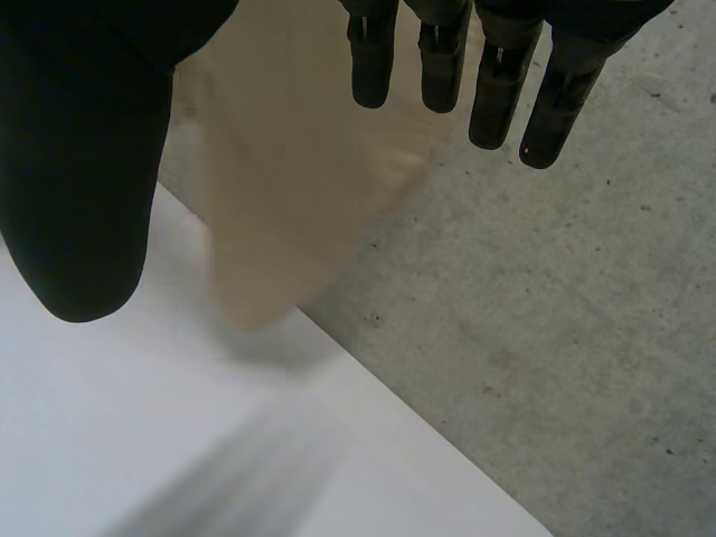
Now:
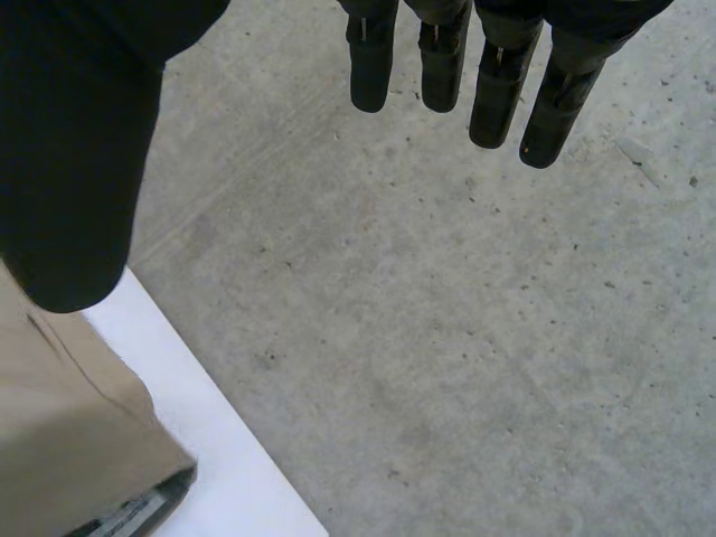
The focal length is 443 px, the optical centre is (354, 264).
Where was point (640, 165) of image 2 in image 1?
[658, 95]
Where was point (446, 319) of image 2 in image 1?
[507, 264]
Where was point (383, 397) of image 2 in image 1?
[467, 333]
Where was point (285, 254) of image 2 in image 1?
[370, 238]
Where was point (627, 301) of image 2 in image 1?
[663, 219]
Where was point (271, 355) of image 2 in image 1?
[376, 316]
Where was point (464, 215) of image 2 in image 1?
[506, 176]
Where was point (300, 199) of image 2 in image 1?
[371, 193]
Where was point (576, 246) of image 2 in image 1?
[609, 181]
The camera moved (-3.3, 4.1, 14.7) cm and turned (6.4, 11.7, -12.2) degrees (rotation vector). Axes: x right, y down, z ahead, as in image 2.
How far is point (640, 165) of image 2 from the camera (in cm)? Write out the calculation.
Match in image 1: (658, 95)
Lens distortion: small
Corrected for the turn = (658, 95) rotated by (-6.4, -11.7, 12.2) degrees = (554, 214)
Parallax in x = 554 − 640 = -86 px
Pixels from centre = 554 − 354 = 200 px
Depth = (focal length × move right − pixels from centre × move ahead) ÷ parallax = (443 × (-3.3) − 200 × 14.7) ÷ (-86) = (-1461.9 − 2940) ÷ (-86) = -4401.9 ÷ (-86) = 51.2 cm
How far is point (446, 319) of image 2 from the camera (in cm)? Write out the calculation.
Match in image 1: (507, 264)
Lens distortion: small
Corrected for the turn = (507, 264) rotated by (-6.4, -11.7, 12.2) degrees = (404, 334)
Parallax in x = 404 − 446 = -42 px
Pixels from centre = 404 − 354 = 50 px
Depth = (focal length × move right − pixels from centre × move ahead) ÷ parallax = (443 × (-3.3) − 50 × 14.7) ÷ (-42) = (-1461.9 − 735) ÷ (-42) = -2196.9 ÷ (-42) = 52.3 cm
